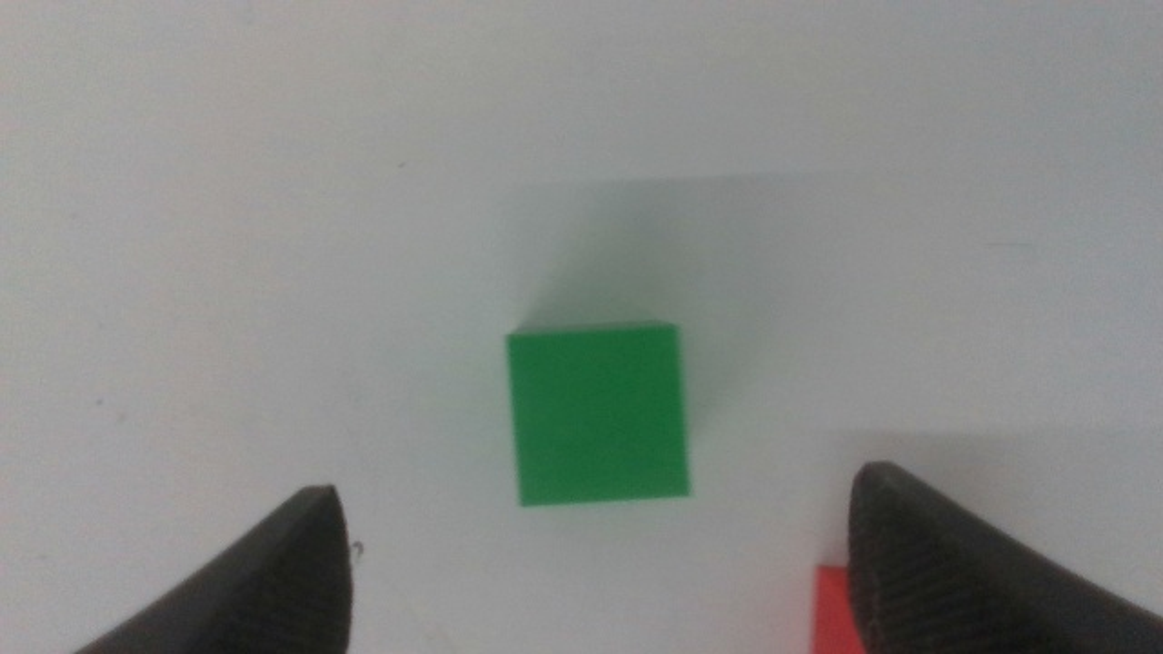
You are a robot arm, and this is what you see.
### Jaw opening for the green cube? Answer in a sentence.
It measures about 1.9 inches.

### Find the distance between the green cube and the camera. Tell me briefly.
Looks like 9.1 inches.

